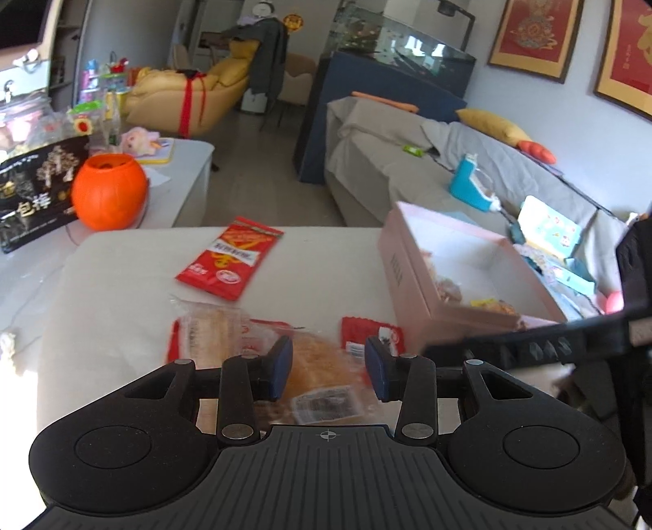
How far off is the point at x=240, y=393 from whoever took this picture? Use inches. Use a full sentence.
Relative to the camera, the point at x=240, y=393 sits at a depth of 3.0 inches.
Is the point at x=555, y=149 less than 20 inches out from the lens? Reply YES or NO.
NO
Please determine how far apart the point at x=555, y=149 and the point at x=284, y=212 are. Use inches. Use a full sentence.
Measured in 3D, the distance from the point at x=555, y=149 to the point at x=284, y=212 is 57.5 inches.
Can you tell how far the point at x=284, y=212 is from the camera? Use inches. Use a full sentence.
The distance from the camera to the point at x=284, y=212 is 60.7 inches.
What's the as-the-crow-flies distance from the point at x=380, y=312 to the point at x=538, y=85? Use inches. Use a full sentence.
The real-world distance between the point at x=380, y=312 and the point at x=538, y=85 is approximately 69.4 inches.
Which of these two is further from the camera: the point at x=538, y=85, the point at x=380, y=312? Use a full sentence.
Of the point at x=538, y=85 and the point at x=380, y=312, the more distant from the viewpoint is the point at x=538, y=85.
